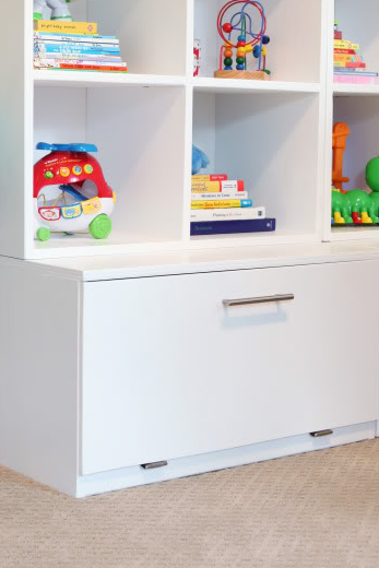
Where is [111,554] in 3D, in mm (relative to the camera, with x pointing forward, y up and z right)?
(1956, -442, -126)

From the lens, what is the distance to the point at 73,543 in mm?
2000

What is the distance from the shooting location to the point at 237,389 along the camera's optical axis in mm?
2386

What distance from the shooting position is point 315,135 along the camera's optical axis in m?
2.72

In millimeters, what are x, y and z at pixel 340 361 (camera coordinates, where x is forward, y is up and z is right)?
(2551, -168, 329)

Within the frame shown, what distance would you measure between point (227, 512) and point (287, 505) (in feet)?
0.40

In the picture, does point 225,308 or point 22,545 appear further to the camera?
point 225,308

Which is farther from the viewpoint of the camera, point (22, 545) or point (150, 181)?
point (150, 181)

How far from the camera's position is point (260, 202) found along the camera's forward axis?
2.88 metres

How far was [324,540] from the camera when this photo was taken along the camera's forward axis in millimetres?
2030

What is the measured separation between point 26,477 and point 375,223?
3.70 ft

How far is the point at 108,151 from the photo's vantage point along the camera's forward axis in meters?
2.70

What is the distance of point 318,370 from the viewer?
251 cm

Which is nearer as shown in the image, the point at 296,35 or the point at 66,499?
the point at 66,499

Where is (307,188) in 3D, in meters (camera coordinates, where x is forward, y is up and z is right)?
(2.76, 0.23, 0.28)

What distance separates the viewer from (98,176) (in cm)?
254

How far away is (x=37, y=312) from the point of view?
2.27m

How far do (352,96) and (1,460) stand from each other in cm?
137

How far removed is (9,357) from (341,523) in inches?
29.1

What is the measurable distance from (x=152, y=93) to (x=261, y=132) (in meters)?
0.41

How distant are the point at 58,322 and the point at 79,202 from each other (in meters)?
0.39
